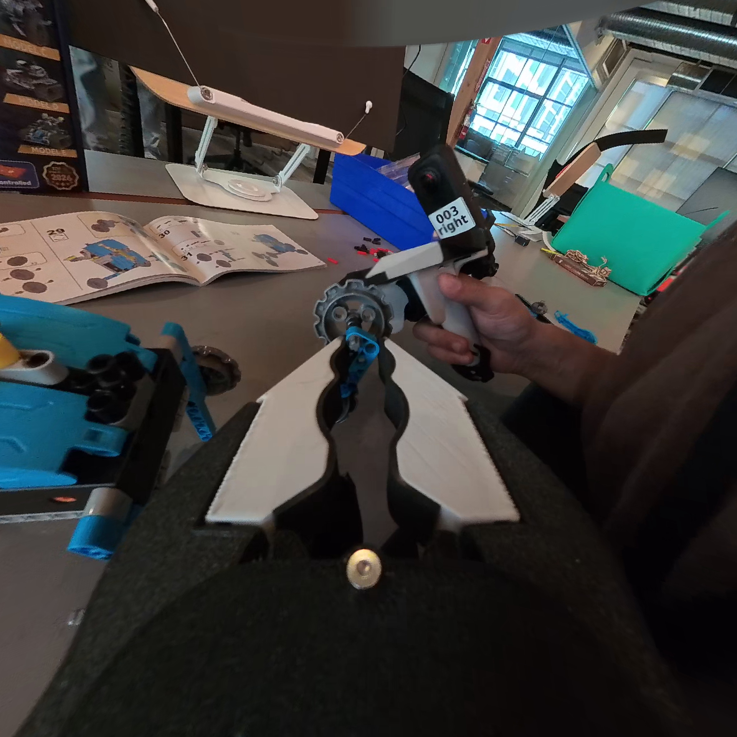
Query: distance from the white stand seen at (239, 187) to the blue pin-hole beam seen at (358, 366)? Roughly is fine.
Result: 55 centimetres.
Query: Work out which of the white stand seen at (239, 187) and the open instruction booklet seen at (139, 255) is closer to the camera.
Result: The open instruction booklet.
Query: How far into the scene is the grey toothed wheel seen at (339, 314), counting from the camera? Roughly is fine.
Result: 15 centimetres.
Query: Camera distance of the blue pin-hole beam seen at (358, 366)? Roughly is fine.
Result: 14 centimetres.
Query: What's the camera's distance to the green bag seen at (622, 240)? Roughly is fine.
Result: 114 centimetres.
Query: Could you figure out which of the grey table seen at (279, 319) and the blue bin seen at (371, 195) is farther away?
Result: The blue bin.
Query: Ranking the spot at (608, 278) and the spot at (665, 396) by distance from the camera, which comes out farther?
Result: The spot at (608, 278).
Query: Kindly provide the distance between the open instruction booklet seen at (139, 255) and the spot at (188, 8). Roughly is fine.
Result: 29 centimetres.
